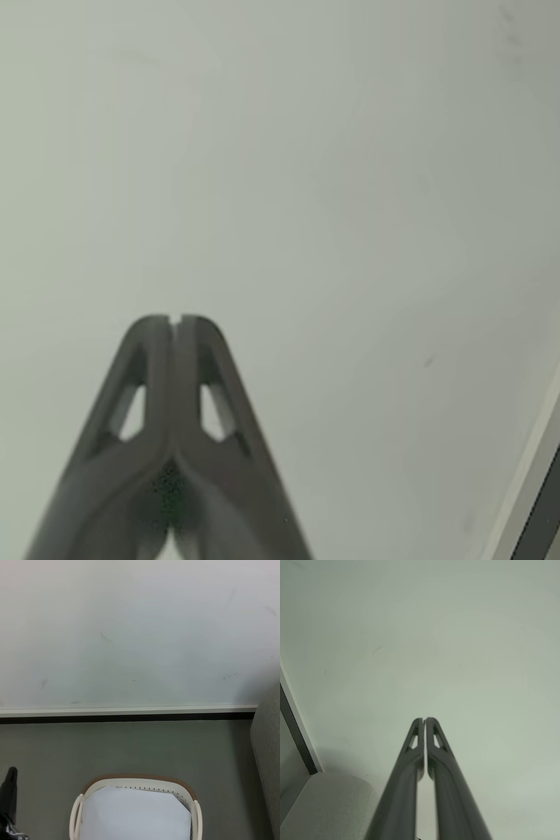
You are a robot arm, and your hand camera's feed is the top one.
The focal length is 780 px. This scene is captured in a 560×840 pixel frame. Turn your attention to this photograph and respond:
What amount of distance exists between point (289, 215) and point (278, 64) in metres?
0.118

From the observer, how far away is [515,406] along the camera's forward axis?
732mm

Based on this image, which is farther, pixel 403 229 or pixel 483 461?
pixel 483 461

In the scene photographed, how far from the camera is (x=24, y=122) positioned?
1.786 feet

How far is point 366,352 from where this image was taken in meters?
0.681

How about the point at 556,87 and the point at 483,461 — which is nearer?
the point at 556,87

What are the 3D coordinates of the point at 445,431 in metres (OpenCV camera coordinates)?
(0.149, 0.141, 0.733)

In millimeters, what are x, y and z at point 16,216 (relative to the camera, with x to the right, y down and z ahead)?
(-207, -49, 575)

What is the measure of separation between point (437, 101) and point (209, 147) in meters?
0.174

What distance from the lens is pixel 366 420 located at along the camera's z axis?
714 millimetres

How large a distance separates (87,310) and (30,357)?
0.068 meters

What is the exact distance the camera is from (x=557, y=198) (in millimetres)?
644

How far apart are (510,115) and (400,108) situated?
0.087m

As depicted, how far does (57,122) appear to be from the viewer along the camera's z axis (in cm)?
54.8

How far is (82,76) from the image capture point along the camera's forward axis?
0.537m

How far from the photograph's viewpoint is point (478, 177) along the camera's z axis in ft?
2.047

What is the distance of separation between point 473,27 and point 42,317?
0.400 metres

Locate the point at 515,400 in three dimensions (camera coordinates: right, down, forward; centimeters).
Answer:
(21.0, 11.0, 72.9)

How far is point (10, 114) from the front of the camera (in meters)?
0.540

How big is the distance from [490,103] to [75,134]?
31.2 centimetres
